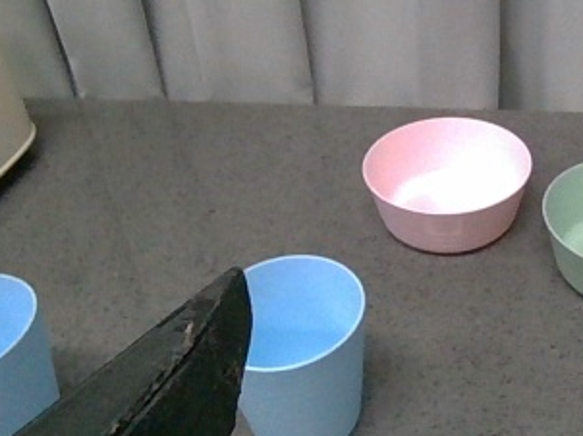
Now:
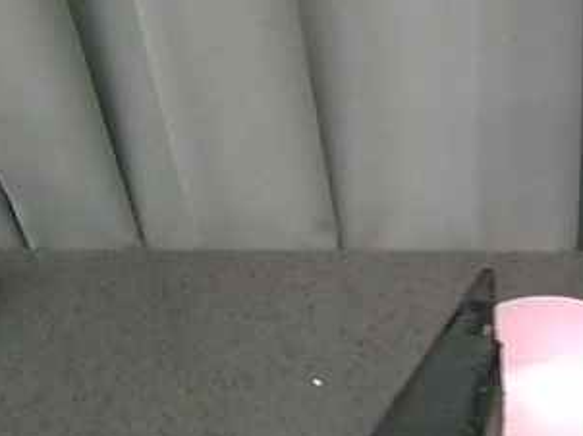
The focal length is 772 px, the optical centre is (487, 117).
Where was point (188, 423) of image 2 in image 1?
[195, 197]
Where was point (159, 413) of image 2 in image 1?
[175, 191]
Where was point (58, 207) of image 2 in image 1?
[103, 62]
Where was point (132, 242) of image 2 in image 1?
[157, 93]
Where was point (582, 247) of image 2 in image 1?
[502, 107]
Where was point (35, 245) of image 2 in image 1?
[84, 96]
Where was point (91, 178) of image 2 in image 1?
[129, 38]
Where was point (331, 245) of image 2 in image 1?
[308, 101]
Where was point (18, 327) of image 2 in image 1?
[73, 142]
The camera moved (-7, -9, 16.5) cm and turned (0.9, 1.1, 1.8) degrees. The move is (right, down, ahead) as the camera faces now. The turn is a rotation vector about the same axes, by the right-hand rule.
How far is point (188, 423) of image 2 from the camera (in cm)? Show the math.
Match in image 1: (195, 197)
Lens distortion: small
Corrected for the turn = (195, 197) rotated by (-0.9, -1.1, -1.8) degrees = (180, 219)
Disparity in y = 219 - 423 = -204 px
Pixels from centre = 219 - 117 = 102 px
Depth = (focal length · move down - pixels from centre · move ahead) / disparity = (772 · (-9) - 102 · 16.5) / (-204) = (-6948 - 1683) / (-204) = -8631 / (-204) = 42.3 cm
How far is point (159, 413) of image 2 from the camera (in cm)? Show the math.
Match in image 1: (175, 191)
Lens distortion: small
Corrected for the turn = (175, 191) rotated by (-0.9, -1.1, -1.8) degrees = (160, 214)
Disparity in y = 214 - 413 = -199 px
Pixels from centre = 214 - 117 = 97 px
Depth = (focal length · move down - pixels from centre · move ahead) / disparity = (772 · (-9) - 97 · 16.5) / (-199) = (-6948 - 1600.5) / (-199) = -8548.5 / (-199) = 43.0 cm
